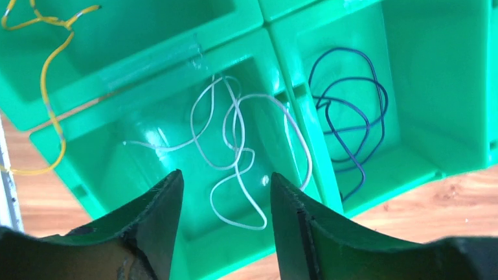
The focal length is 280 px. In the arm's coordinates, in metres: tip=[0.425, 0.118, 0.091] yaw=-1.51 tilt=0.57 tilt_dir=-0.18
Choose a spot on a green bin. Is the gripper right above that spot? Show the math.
Green bin: at (420, 32)
Spot straight below the gripper: (210, 134)
Offset right in the image ~ 0.138 m
Offset up in the image ~ 0.079 m
Image right, in the arm's axes = (cos(yaw), sin(yaw)) = (cos(-1.51), sin(-1.51)) = (0.061, -0.998)
Image up, in the arm's axes = (-sin(yaw), cos(yaw)) = (0.998, 0.061)
Move = offset right * image right + offset up * image up = 0.138 * (0.061, -0.998) + 0.079 * (0.998, 0.061) = (0.087, -0.133) m
Target = tip + move = (0.425, 0.118) + (0.087, -0.133) = (0.512, -0.015) m
Distance to move = sqrt(0.087**2 + (-0.133)**2) = 0.159 m
Lined up (within 0.02 m)? 0.159 >= 0.02, so no
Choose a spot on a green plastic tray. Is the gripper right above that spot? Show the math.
Green plastic tray: at (155, 26)
Spot straight below the gripper: (210, 134)
Offset right in the image ~ -0.037 m
Offset up in the image ~ 0.078 m
Image right, in the arm's axes = (cos(yaw), sin(yaw)) = (cos(-1.51), sin(-1.51)) = (0.061, -0.998)
Image up, in the arm's axes = (-sin(yaw), cos(yaw)) = (0.998, 0.061)
Move = offset right * image right + offset up * image up = -0.037 * (0.061, -0.998) + 0.078 * (0.998, 0.061) = (0.076, 0.042) m
Target = tip + move = (0.425, 0.118) + (0.076, 0.042) = (0.501, 0.160) m
Distance to move = sqrt(0.076**2 + 0.042**2) = 0.087 m
Lined up (within 0.02 m)? 0.087 >= 0.02, so no
